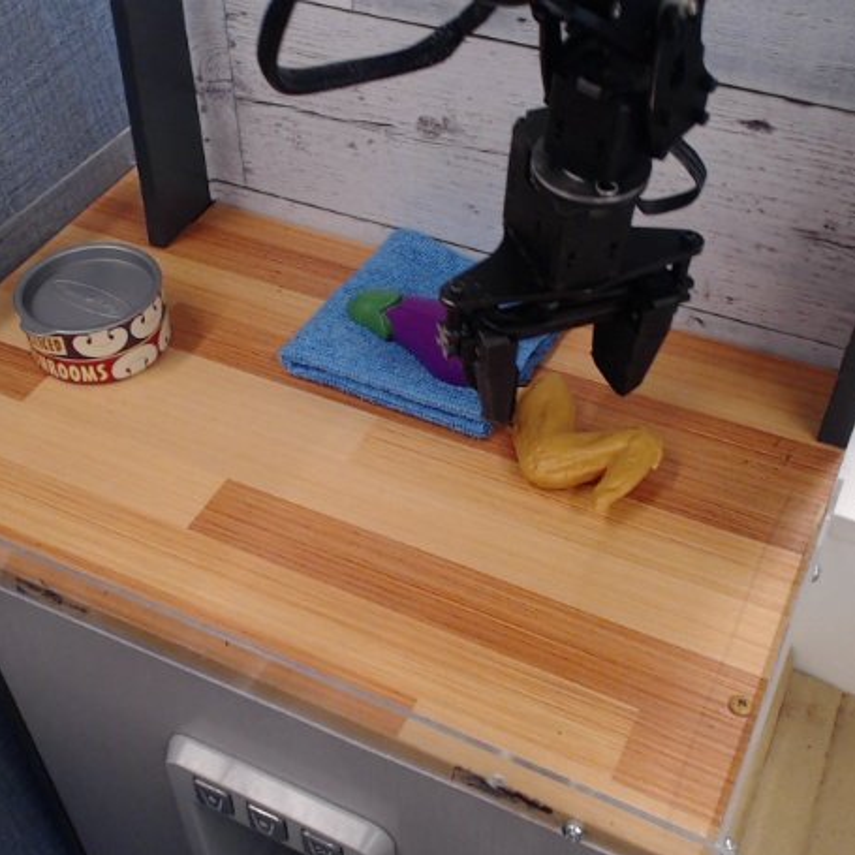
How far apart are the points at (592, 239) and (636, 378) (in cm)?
8.2
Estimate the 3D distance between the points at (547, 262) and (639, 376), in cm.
7.8
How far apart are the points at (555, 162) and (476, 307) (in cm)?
6.2
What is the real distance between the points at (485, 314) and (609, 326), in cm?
7.1
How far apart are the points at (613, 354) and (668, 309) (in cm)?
3.9
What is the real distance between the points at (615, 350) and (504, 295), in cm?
7.6
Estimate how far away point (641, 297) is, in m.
0.432
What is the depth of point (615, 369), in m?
0.464
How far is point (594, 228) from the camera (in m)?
0.390
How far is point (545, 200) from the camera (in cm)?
39.2
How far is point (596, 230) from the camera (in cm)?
39.1
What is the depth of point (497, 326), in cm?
41.5
